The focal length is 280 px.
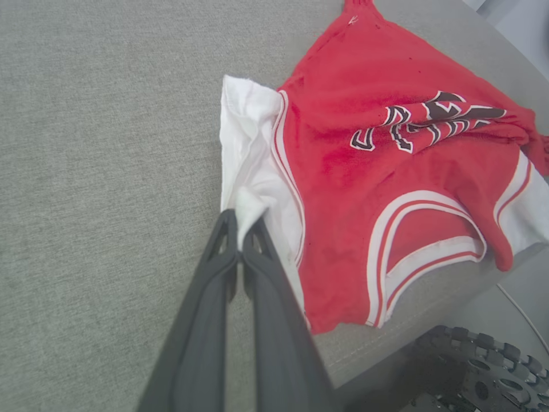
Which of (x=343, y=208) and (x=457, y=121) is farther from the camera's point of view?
(x=457, y=121)

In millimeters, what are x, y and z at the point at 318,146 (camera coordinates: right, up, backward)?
(37, 50, -236)

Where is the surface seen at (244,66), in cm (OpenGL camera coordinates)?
(-2.8, 13.1, -25.5)

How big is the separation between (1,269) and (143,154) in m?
0.11

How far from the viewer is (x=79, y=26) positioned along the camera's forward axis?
223mm

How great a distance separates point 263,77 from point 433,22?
33.9cm

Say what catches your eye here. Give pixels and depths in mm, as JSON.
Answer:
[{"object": "garment", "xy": [359, 172], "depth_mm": 237}]

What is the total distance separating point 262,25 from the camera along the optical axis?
0.29 m

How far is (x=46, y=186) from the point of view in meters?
0.16

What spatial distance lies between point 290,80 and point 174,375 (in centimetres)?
25.1

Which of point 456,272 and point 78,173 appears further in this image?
point 456,272

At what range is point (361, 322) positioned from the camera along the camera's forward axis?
208 mm

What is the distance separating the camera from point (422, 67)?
324mm

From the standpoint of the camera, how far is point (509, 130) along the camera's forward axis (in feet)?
0.96

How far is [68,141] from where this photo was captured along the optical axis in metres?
0.18

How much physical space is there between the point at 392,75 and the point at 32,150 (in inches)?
12.96

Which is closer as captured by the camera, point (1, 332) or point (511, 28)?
point (1, 332)

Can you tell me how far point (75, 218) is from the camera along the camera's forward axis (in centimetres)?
16.4
